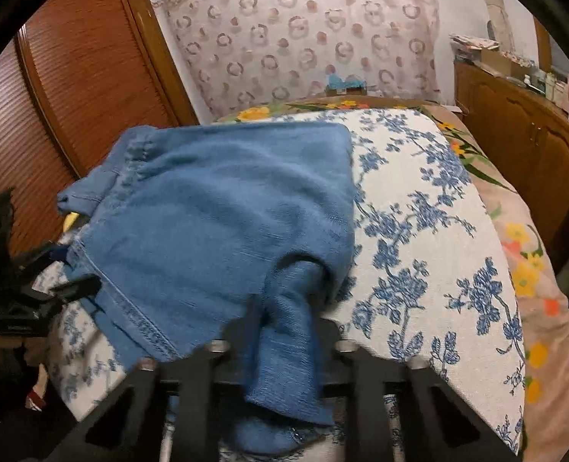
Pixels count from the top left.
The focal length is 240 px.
pixel x=341, y=73 distance from lens (metres): 1.57
deeper of pixel x=125, y=81 and pixel x=126, y=280: pixel x=125, y=81
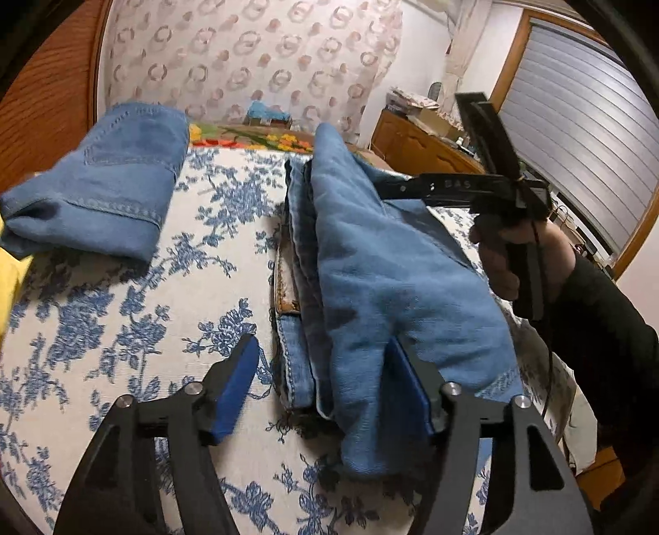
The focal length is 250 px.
pixel x=281, y=383 distance from lens (metres): 0.14
deeper of pixel x=259, y=105 and pixel x=295, y=308: pixel x=259, y=105
